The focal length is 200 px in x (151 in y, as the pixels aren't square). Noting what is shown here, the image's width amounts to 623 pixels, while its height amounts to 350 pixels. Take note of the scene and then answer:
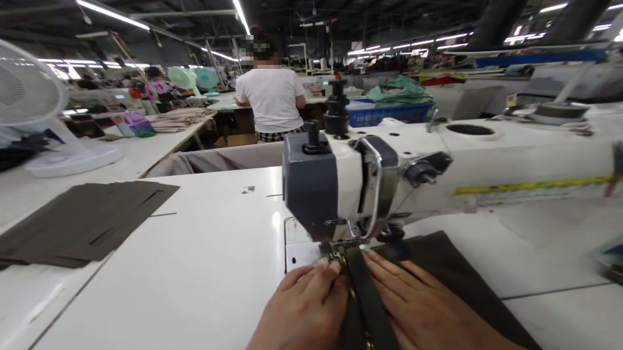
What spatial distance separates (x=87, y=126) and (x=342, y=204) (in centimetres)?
151.0

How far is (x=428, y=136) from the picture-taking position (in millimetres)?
142

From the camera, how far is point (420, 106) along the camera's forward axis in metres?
1.356

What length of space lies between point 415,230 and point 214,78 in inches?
175.19

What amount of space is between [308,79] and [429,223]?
1733mm

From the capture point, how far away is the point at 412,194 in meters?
0.143

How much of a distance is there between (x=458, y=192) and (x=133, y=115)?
131.7 centimetres

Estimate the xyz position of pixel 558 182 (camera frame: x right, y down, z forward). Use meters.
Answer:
(0.179, 0.007, 0.149)

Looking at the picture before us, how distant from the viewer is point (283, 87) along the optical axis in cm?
119.3

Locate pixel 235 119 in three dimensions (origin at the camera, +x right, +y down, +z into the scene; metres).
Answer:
(-0.833, -0.816, 2.195)

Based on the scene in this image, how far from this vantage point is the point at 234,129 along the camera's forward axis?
198.8cm

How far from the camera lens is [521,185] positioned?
148mm

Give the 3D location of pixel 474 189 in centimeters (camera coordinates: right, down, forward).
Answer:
(11.5, 1.4, 14.5)

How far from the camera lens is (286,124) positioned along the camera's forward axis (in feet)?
4.481

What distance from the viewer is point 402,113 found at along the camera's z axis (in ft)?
4.705

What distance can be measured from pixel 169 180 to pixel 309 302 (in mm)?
486

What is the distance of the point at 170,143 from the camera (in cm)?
96.3

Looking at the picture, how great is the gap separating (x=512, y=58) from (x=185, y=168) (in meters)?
1.024
